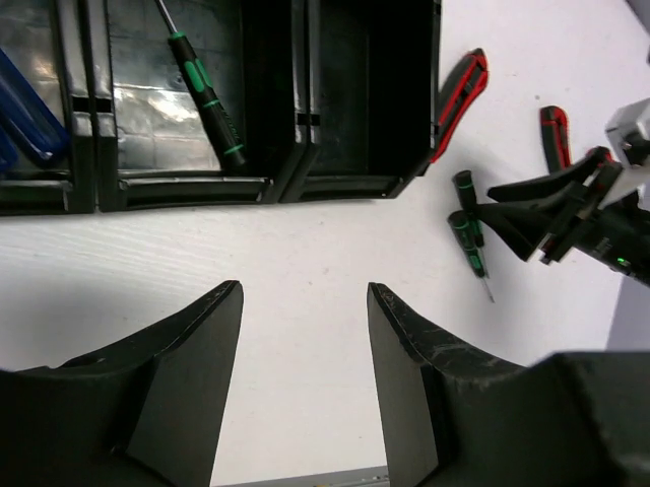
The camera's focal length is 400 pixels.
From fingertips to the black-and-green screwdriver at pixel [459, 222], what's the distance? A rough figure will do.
Approximately 13 in.
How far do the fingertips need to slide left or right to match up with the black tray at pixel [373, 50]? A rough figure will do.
For the black tray at pixel [373, 50]: 2 in right.
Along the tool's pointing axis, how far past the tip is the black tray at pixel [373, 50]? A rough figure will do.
11 in ahead.
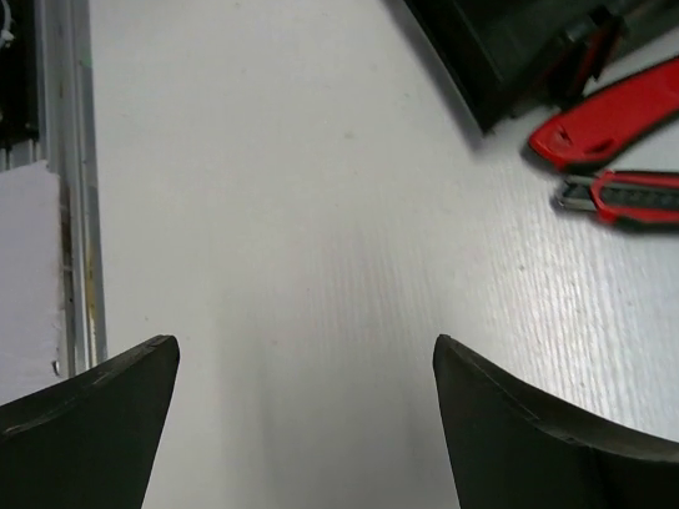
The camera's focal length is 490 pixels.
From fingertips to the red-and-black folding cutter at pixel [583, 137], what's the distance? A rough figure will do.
Approximately 8 in.
